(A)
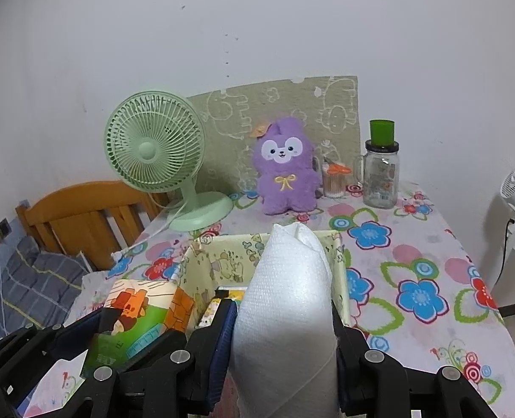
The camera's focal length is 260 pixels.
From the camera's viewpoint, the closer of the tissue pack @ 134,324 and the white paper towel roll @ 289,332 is the white paper towel roll.
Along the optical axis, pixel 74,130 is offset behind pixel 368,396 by 64.6 cm.
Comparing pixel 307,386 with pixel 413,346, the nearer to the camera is pixel 307,386.
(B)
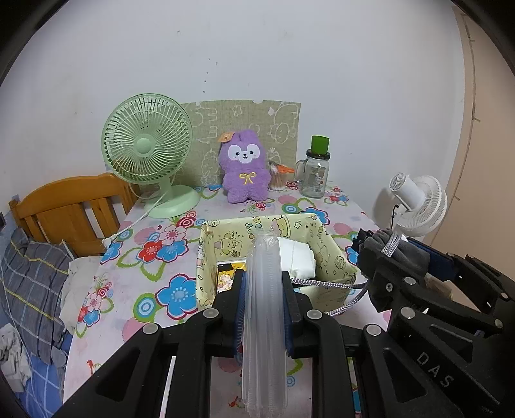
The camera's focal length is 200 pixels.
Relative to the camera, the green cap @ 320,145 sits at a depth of 50.3 cm.
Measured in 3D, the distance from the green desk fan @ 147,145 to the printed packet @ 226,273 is 29.9 cm.
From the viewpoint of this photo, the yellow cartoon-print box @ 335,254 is 26.5 cm away.
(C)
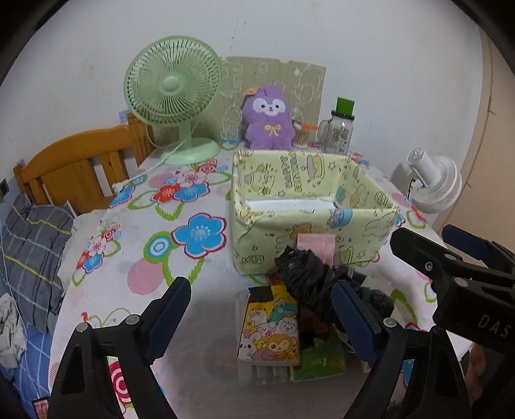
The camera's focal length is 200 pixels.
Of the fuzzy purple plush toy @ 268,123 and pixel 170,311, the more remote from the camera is the fuzzy purple plush toy @ 268,123.
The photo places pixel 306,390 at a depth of 13.7 cm.
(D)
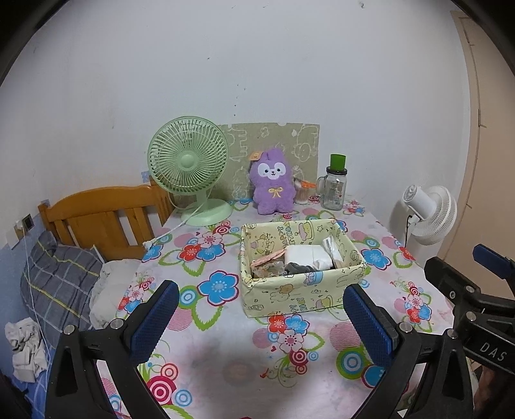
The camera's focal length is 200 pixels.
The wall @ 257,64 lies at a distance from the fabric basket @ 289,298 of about 68.6 cm.
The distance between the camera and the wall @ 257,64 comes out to 50.3 cm.
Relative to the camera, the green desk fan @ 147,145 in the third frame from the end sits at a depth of 33.3 cm.
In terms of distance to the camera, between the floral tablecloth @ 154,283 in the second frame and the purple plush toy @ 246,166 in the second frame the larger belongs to the purple plush toy.
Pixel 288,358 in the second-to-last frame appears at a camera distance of 12.7 cm.
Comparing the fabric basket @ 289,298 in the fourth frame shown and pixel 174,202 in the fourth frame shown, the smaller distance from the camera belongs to the fabric basket @ 289,298 in the fourth frame shown.
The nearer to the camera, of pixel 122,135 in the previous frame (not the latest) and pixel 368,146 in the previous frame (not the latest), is pixel 122,135 in the previous frame (not the latest).
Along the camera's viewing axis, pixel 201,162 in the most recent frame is 45.7 cm out.
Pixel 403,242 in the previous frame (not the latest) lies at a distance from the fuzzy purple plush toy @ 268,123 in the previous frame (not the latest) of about 47.1 cm.
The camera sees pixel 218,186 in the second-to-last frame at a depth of 38.4 cm.
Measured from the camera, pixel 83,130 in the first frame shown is 70.0 cm away.
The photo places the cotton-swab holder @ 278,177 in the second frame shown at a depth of 59.5 cm.
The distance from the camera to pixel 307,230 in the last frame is 39.7 cm.
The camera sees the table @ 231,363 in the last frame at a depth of 23.7 cm.
